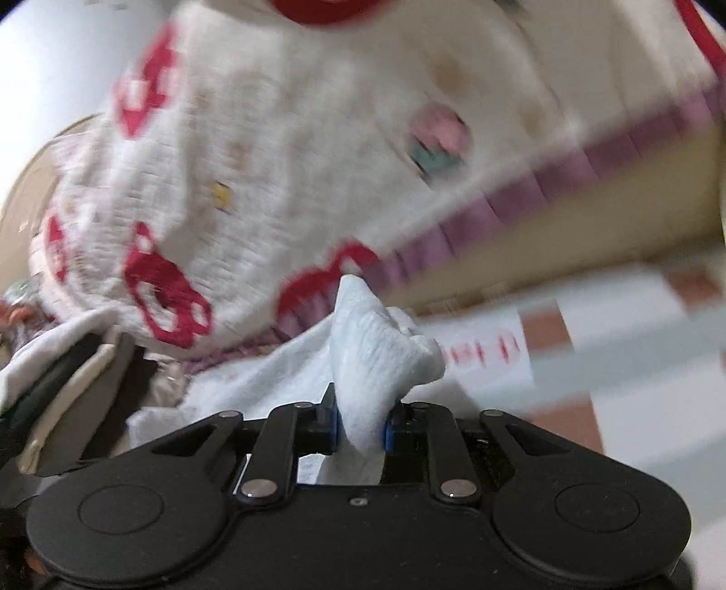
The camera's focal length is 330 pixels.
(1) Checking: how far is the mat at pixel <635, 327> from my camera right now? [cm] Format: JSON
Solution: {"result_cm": 24.5}
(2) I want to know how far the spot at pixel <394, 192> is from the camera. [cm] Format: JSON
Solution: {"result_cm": 36.1}
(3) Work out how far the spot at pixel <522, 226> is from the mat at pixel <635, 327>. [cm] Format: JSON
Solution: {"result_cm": 16.3}
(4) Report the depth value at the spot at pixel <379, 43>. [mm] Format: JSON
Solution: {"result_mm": 267}
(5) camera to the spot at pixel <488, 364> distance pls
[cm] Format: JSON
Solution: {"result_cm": 31.5}
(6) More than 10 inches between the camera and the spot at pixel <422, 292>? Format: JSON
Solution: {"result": true}
